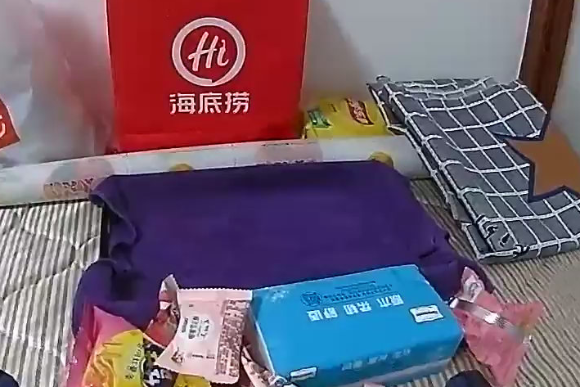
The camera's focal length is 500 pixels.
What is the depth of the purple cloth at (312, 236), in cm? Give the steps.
Actual size ≈ 33.5 cm
Edge pixels: (106, 252), (440, 227)
Size in pixels = √((440 - 106)² + (252 - 227)²) = 335 px
Distance from the camera = focal length · actual size / size in pixels = 500 · 33.5 / 335 = 50.0 cm
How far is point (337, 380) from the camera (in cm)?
34.3
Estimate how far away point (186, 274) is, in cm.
47.6
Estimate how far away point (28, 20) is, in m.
0.493
